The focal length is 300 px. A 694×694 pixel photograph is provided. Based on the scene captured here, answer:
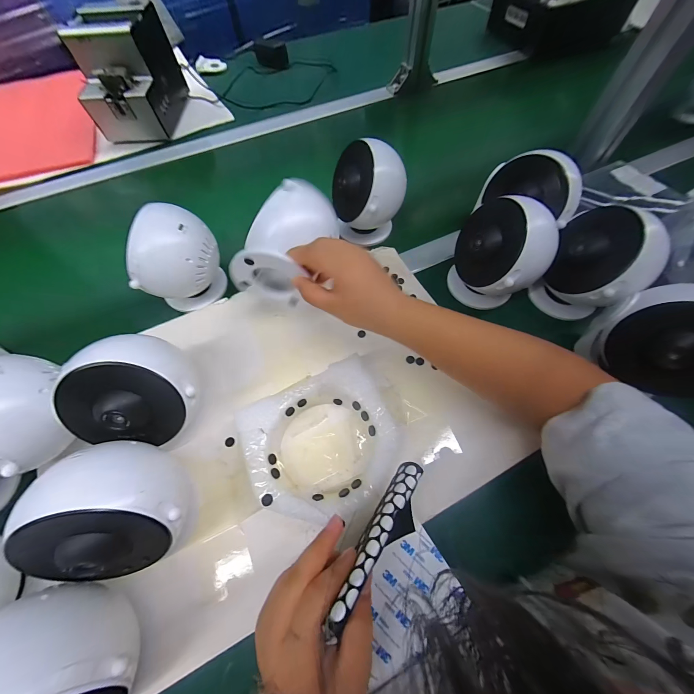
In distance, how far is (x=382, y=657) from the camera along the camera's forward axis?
0.23 metres

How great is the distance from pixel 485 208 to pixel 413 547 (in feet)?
1.20

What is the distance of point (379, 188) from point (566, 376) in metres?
0.30

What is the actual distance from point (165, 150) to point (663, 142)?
3.294ft

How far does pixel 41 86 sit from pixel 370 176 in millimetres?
876

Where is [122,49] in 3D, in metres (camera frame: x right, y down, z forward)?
(-0.391, -0.516, 0.516)

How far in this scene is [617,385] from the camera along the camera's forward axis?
0.774 feet

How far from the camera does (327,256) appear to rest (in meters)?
0.27

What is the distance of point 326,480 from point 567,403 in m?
0.23

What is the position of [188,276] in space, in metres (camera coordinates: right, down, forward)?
(-0.184, -0.081, 0.344)

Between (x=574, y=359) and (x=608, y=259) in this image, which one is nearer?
(x=574, y=359)

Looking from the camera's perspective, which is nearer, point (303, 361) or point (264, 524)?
point (264, 524)

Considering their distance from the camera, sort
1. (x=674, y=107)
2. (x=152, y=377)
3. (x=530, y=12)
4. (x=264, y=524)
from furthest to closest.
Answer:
(x=530, y=12), (x=674, y=107), (x=264, y=524), (x=152, y=377)

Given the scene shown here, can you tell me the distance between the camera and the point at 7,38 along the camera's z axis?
660mm

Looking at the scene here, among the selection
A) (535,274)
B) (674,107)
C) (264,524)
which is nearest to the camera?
(264,524)

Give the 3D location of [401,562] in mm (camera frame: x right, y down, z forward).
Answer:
(48, 189, 261)

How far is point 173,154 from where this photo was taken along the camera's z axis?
1.937 ft

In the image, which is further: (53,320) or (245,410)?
(53,320)

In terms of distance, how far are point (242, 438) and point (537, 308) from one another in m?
0.40

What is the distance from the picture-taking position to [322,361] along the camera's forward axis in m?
0.38

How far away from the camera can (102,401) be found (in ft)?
0.82

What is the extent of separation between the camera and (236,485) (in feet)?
1.00

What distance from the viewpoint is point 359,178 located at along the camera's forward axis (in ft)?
1.25
